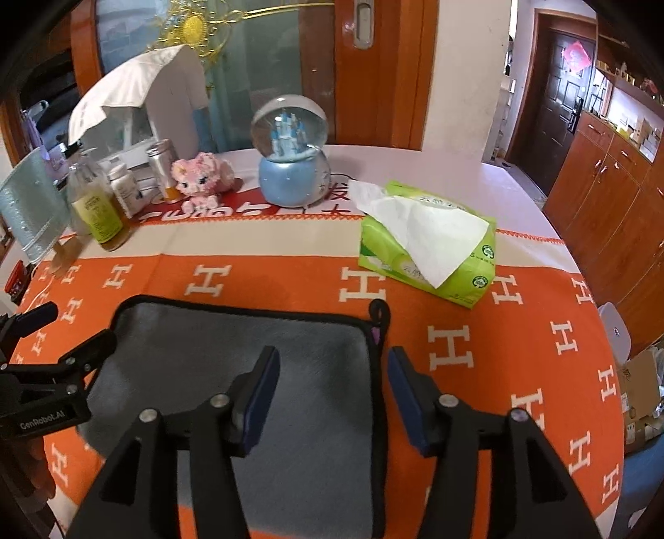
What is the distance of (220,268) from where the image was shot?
28.2 cm

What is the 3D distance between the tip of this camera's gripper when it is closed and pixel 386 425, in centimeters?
9.5

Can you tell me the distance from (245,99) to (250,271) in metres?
0.468

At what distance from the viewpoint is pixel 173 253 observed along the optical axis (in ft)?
0.980

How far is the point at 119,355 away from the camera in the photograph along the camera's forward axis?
0.653 feet

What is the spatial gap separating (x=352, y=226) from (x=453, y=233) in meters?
0.141

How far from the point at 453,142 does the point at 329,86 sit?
30.2cm

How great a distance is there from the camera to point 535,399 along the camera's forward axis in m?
0.176

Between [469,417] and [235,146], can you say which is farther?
[235,146]

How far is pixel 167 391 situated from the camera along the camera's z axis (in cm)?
18.5

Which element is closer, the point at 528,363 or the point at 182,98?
the point at 528,363

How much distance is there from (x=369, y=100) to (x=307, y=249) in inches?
14.96

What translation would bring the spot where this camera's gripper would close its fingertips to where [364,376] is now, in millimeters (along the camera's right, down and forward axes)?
(24, 37, 66)

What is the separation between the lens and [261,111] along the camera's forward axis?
0.257m

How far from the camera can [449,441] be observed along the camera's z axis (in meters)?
0.057

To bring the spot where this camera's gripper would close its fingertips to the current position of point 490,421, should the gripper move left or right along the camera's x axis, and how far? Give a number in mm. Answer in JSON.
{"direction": "right", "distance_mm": 54}

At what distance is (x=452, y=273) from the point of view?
8.32 inches

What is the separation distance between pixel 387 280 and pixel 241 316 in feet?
0.507

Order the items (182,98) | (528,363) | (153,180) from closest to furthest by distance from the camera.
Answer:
(528,363)
(182,98)
(153,180)

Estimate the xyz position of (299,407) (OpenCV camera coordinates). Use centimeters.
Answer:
(-2.7, 9.6, 18.3)

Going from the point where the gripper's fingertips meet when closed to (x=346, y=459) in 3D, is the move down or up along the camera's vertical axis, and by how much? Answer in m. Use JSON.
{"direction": "down", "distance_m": 0.090}

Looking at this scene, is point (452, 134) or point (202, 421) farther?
point (452, 134)

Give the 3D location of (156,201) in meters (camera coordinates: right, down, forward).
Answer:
(-0.348, -0.166, 0.392)

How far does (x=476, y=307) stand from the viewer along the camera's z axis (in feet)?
0.800

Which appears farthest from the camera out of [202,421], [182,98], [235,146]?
[235,146]

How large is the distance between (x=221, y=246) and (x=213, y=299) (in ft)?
0.273

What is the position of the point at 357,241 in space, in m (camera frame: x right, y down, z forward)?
(0.030, -0.053, 0.303)
